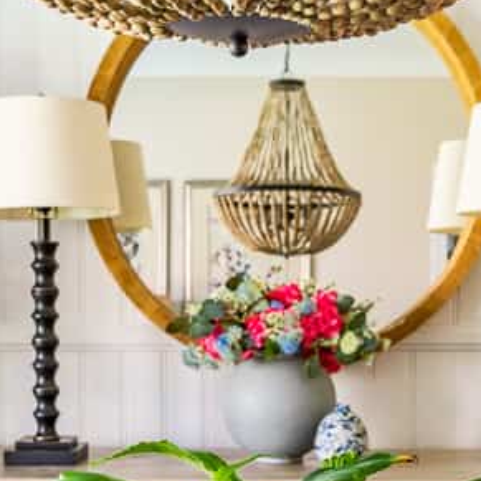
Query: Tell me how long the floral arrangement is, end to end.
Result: Approx. 1.2 feet
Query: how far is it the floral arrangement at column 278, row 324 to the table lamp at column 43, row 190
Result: Approx. 1.5 feet
